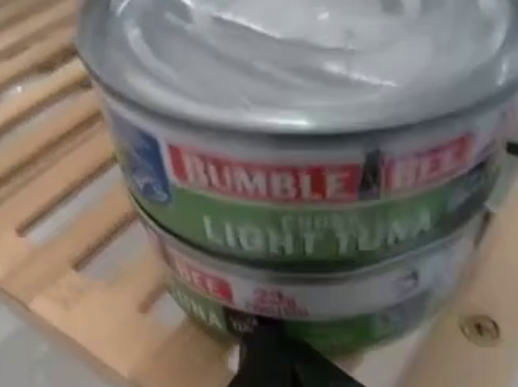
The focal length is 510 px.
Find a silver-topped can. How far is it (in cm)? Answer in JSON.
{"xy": [314, 101], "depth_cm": 8.3}
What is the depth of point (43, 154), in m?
0.182
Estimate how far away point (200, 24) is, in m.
0.099
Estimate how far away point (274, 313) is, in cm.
11.0
